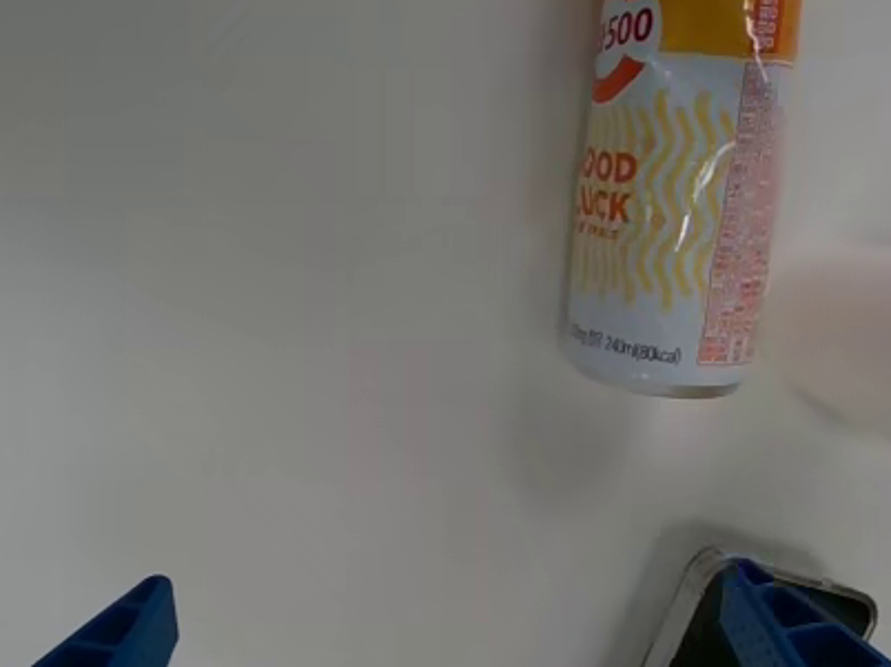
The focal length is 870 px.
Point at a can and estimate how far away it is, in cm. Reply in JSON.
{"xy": [690, 129], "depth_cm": 21.4}
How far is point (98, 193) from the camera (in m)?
0.213
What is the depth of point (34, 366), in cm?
21.8
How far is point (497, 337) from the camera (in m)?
0.261
